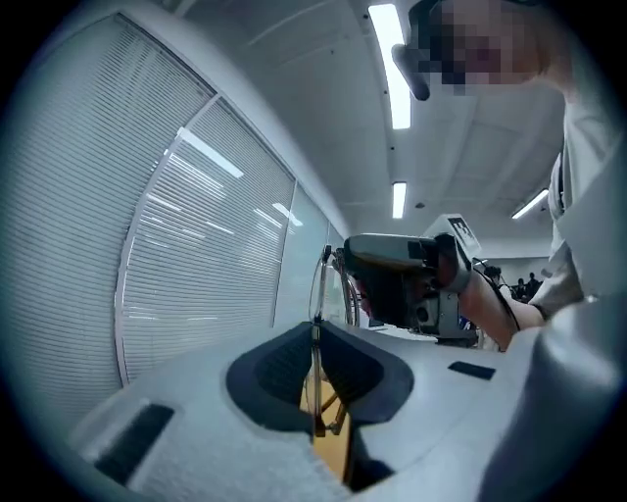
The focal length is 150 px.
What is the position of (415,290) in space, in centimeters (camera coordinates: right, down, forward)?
(11.6, 4.7, 14.6)

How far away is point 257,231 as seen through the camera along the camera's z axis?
42.26 inches

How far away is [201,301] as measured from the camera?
0.673 metres

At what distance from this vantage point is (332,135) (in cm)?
197.4

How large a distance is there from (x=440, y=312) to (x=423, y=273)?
0.048m

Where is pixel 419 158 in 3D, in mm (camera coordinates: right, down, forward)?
(1996, -1727, 2170)

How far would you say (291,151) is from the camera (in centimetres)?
145.4

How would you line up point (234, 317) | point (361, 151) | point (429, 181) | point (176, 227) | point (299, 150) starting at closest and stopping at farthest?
1. point (176, 227)
2. point (234, 317)
3. point (299, 150)
4. point (361, 151)
5. point (429, 181)

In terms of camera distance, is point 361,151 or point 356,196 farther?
point 356,196

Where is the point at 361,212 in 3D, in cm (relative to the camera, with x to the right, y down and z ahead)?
(121.2, -96.5, 363.5)

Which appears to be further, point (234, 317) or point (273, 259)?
point (273, 259)

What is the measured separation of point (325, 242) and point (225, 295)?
1.720 metres

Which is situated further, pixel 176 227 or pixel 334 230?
pixel 334 230

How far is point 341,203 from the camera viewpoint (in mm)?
3159

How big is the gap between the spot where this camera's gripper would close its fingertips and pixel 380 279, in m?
0.083

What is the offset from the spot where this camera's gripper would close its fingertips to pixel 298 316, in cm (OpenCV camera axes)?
(-18.1, 69.3, 146.1)

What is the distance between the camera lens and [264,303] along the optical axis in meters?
1.116

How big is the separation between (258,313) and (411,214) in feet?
13.863

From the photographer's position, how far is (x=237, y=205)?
2.972 feet

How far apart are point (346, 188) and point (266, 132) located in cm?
226.7

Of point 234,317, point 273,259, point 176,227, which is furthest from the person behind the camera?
point 273,259

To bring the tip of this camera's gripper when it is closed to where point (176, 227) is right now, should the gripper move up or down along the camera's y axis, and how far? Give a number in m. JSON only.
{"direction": "up", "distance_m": 0.161}

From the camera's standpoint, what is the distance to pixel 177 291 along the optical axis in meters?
0.564

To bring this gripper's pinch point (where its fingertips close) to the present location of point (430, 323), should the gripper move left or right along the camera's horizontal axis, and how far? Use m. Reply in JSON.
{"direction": "right", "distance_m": 0.121}

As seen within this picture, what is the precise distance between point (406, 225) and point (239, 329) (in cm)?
443.1

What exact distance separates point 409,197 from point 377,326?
3.073m

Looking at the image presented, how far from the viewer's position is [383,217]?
3.653m
